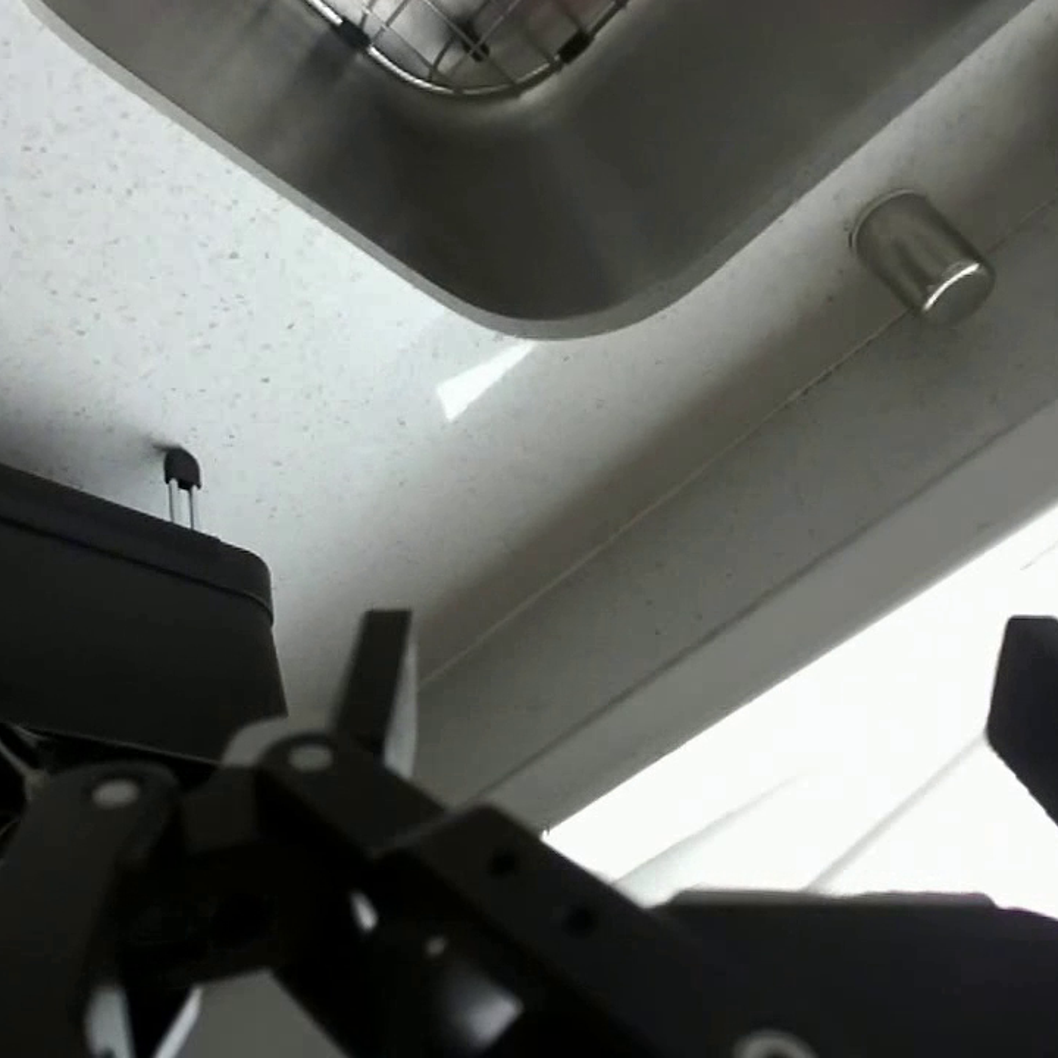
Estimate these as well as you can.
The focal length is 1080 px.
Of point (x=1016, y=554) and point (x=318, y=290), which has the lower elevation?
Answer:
Point (x=318, y=290).
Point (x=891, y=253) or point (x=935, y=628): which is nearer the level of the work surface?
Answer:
Point (x=891, y=253).
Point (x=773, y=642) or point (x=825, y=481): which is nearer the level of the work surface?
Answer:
Point (x=825, y=481).
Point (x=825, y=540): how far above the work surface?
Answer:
9.7 centimetres.
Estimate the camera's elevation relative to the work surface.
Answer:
42.8 centimetres.
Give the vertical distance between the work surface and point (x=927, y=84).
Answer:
0.0 centimetres.
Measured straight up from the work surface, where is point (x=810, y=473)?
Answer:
5.4 centimetres.
